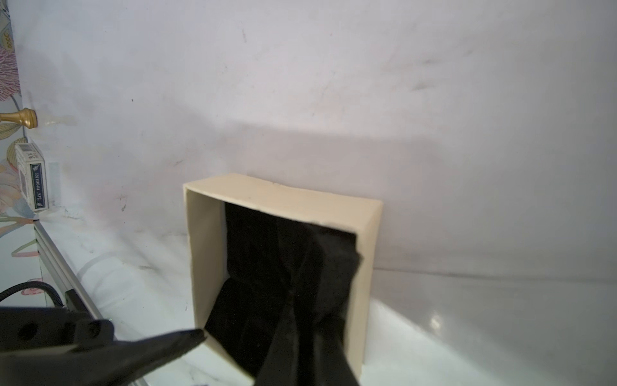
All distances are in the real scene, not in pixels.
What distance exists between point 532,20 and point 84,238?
456mm

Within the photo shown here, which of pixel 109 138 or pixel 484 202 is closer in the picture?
pixel 484 202

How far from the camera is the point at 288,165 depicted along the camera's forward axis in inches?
4.30

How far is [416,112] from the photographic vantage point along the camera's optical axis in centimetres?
7.9

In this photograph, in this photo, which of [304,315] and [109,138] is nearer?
[304,315]

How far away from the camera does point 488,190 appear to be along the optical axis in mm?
72

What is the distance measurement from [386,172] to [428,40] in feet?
0.146

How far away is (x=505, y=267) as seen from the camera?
0.073m

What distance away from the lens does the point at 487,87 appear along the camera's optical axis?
68 mm

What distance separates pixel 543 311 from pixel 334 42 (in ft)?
0.378

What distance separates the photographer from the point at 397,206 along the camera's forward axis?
0.286 ft

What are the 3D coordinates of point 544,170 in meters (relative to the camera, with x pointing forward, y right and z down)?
(0.065, 0.073, -0.004)

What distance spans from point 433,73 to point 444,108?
0.012 metres

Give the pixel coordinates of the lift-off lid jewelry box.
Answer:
(283, 198)

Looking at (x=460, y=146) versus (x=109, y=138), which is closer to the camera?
(x=460, y=146)

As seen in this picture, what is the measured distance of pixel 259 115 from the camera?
0.113m

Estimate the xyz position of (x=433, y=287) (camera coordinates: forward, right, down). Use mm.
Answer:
(86, 53, 38)

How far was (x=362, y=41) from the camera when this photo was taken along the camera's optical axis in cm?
8.4
